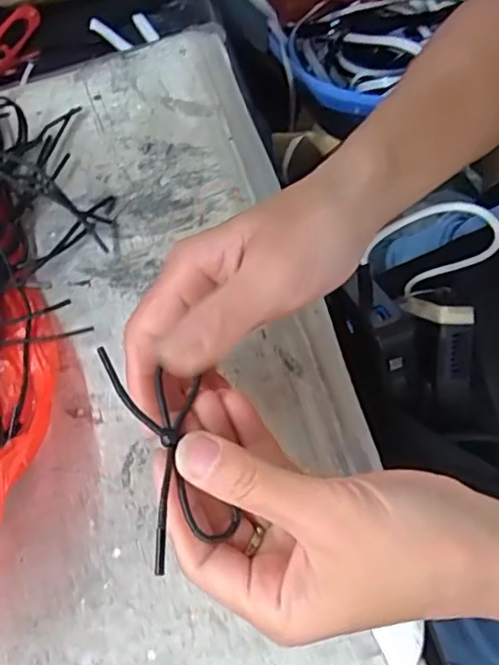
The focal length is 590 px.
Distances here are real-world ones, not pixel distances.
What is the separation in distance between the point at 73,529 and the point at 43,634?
0.05 metres

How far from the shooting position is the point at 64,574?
272mm

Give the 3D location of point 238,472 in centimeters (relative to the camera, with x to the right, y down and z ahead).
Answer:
(-0.5, 4.9, 20.6)

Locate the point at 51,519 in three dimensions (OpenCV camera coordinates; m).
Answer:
(-0.100, 0.094, 0.282)

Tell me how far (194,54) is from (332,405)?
9.82 inches

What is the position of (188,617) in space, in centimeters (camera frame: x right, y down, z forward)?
(-3.0, 13.1, 26.8)

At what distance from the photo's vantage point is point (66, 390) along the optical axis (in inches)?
12.13

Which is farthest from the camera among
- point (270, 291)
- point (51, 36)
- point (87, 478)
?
point (51, 36)

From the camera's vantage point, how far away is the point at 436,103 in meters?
0.29

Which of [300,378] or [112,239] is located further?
[112,239]

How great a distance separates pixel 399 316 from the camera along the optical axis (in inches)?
13.34

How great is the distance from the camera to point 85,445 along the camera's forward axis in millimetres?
297

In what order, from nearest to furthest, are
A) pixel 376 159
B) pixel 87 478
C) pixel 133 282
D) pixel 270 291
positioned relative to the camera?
pixel 270 291
pixel 376 159
pixel 87 478
pixel 133 282

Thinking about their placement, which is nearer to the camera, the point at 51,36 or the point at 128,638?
the point at 128,638

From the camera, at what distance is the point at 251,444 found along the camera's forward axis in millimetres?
235

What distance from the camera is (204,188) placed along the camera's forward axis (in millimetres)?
354

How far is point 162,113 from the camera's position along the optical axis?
37.6 centimetres

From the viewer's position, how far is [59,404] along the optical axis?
11.99 inches

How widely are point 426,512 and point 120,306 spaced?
0.19 metres

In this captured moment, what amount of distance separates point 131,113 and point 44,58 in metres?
0.11

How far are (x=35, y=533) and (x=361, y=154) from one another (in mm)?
234

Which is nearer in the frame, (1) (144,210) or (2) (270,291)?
(2) (270,291)

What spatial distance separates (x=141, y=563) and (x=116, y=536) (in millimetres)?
18
